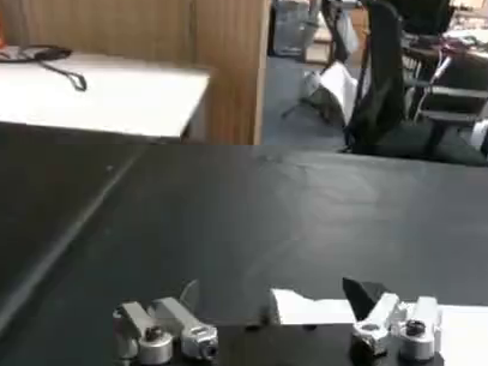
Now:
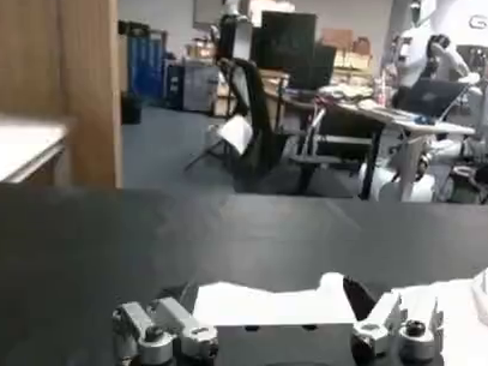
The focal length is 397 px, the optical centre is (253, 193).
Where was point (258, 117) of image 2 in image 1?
[386, 67]
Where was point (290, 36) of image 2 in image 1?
out of view
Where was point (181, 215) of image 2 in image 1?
[389, 187]
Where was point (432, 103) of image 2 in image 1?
out of view
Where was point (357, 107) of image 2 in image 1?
out of view
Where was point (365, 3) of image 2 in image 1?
out of view
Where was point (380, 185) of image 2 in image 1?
out of view
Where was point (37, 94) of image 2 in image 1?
[169, 39]
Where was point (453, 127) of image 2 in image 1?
out of view
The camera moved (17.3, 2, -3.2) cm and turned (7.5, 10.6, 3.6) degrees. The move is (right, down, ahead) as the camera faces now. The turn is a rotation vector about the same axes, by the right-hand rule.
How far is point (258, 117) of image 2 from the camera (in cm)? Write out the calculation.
Match in image 1: (386, 67)
Lens distortion: small
With the camera's turn undone = (386, 67) rotated by (-7.5, -10.6, -3.6) degrees = (299, 121)
Disparity in x = 299 - 258 = 41 px
Pixels from centre = 299 - 253 = 46 px
Depth = (focal length * move right - pixels from centre * move ahead) / disparity = (397 * 17.3 - 46 * (-3.2)) / 41 = (6868.1 - (-147.2)) / 41 = 7015.3 / 41 = 171.1 cm
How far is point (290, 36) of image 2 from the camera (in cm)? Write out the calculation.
Match in image 1: out of view, so can't triangulate
Depth by eye ≈ 232.1 cm
